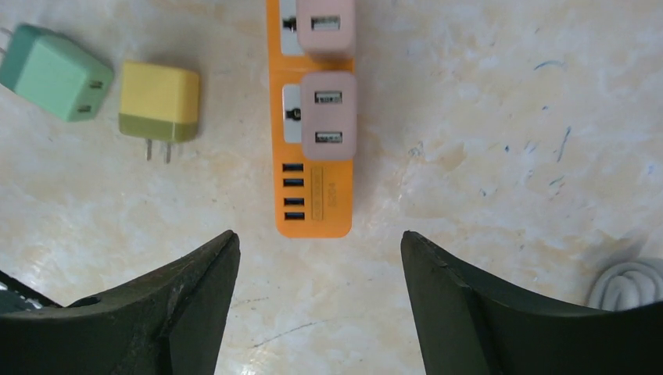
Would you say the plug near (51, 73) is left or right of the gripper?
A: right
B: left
B
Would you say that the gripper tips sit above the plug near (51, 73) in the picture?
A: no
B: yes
A
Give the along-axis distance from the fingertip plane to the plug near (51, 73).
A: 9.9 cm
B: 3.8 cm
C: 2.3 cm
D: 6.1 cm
A
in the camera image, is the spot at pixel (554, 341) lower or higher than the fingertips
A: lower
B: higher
A
